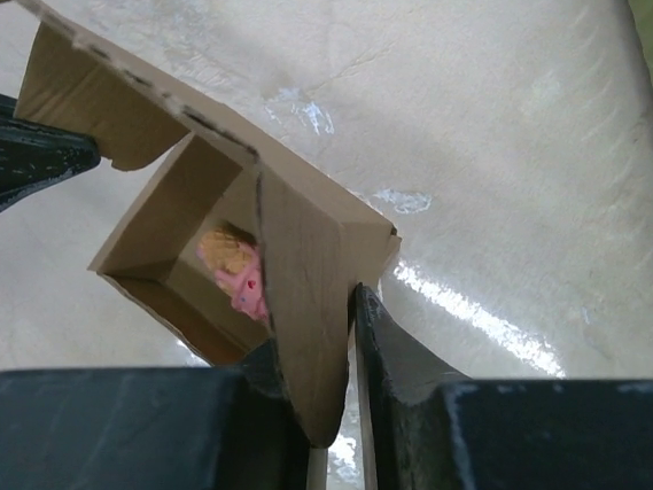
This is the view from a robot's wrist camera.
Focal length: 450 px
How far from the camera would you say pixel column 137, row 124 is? 179 mm.
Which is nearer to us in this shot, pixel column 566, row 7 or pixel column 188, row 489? Pixel column 188, row 489.
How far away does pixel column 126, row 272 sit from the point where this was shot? 239 mm.
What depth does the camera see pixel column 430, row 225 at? 259 mm.
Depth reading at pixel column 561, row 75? 260 mm.
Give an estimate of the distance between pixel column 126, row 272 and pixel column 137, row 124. 91 mm.
